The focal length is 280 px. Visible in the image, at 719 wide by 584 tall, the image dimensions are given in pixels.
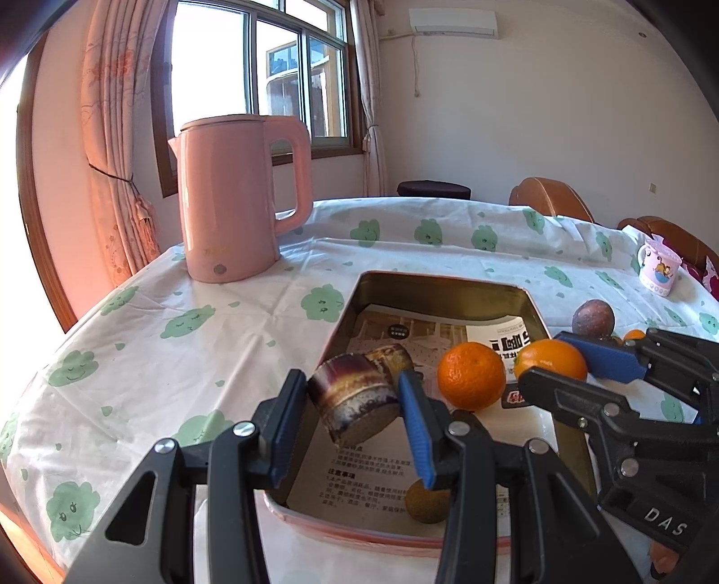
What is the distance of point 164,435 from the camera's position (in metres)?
0.144

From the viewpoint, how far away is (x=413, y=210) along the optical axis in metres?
0.409

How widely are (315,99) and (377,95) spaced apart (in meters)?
0.592

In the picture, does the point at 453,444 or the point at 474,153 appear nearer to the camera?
the point at 453,444

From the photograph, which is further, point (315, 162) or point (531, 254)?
point (315, 162)

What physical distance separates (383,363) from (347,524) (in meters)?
0.096

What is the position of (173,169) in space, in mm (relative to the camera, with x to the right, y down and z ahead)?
(-669, -518, 773)

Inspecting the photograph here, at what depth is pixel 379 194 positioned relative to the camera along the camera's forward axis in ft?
7.335

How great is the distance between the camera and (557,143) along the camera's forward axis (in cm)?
156.5

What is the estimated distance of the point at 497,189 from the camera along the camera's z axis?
205.8 centimetres

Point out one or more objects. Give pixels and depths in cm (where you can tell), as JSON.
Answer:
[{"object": "small printed mug", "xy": [659, 273]}, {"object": "pink metal tray", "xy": [443, 283], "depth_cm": 22.6}, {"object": "orange", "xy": [551, 363], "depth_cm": 9.7}, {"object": "tall pink kettle", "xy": [238, 198], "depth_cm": 29.8}, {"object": "brown kiwi", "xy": [426, 501], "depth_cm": 9.7}]

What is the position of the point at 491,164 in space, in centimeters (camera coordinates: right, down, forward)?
(123.7, -126.6, 196.1)

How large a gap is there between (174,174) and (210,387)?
39.18 inches

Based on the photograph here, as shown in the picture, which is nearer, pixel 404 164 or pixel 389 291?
pixel 389 291

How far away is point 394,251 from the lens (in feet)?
1.219

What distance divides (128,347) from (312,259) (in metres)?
0.259

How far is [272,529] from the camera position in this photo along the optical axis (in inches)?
4.01

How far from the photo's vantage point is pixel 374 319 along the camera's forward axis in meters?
0.245
